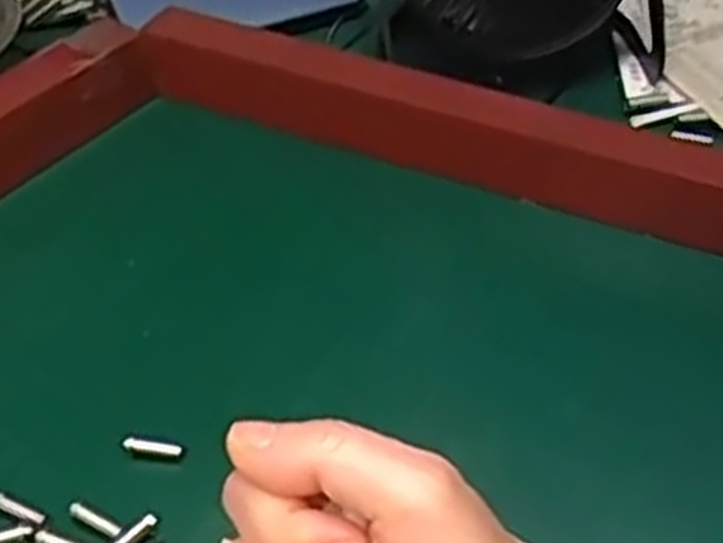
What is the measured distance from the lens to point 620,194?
1.502 feet

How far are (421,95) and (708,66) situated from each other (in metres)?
0.164

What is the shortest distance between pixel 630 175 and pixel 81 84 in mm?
260

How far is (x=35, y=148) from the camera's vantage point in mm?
530

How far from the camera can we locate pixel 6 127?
0.519 meters

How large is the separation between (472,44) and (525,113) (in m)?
0.081

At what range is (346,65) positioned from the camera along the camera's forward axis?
50.4 cm

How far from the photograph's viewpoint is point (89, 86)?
0.526 m

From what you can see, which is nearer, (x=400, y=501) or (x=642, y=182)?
(x=400, y=501)

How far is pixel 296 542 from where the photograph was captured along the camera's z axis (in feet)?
0.851

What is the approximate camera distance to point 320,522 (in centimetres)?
26.0

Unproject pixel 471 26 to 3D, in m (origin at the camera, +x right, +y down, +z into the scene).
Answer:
(0.055, -0.122, 0.531)

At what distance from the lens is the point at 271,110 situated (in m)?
0.525

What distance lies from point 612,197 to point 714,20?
171mm

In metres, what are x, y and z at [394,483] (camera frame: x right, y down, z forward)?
(0.008, 0.049, 0.251)

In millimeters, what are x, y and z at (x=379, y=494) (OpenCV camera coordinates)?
(5, 52, 251)

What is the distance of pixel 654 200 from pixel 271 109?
190 millimetres

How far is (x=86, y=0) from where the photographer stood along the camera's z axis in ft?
1.966

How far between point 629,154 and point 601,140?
0.52 inches
